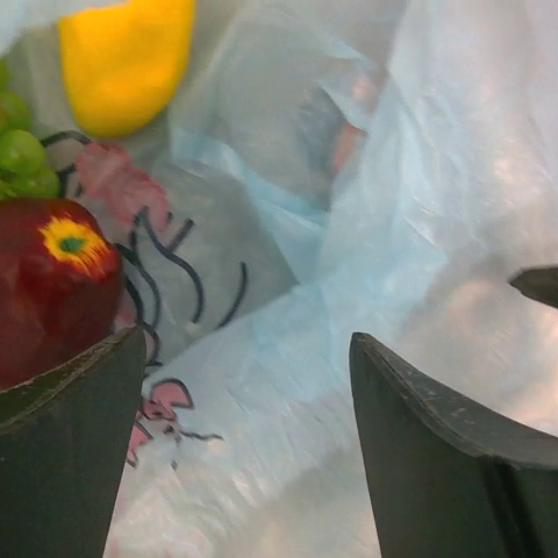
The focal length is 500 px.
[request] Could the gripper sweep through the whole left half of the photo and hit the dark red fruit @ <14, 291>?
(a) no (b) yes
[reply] (b) yes
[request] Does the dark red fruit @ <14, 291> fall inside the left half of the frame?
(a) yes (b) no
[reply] (a) yes
